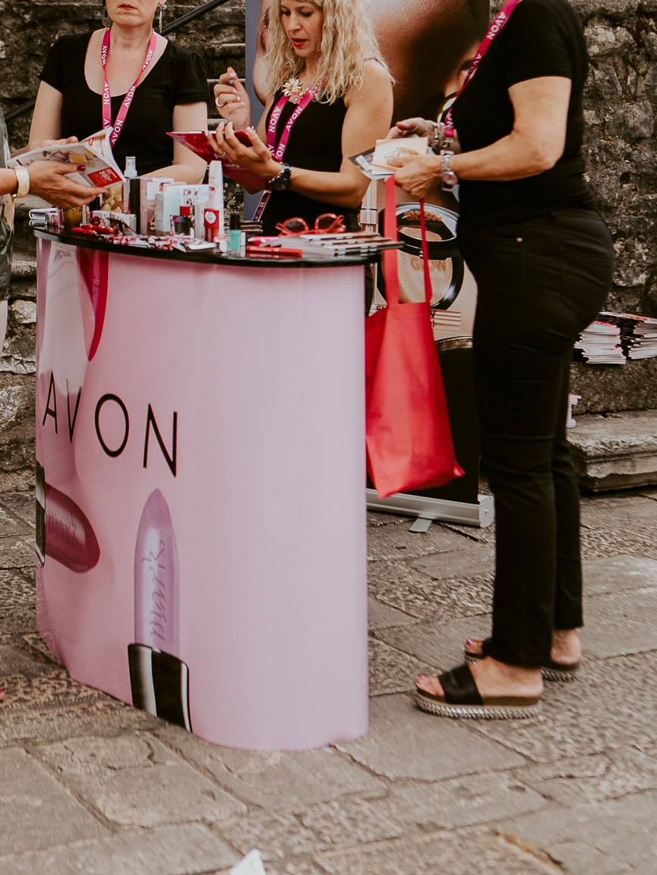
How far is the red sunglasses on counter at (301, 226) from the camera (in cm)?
301.0
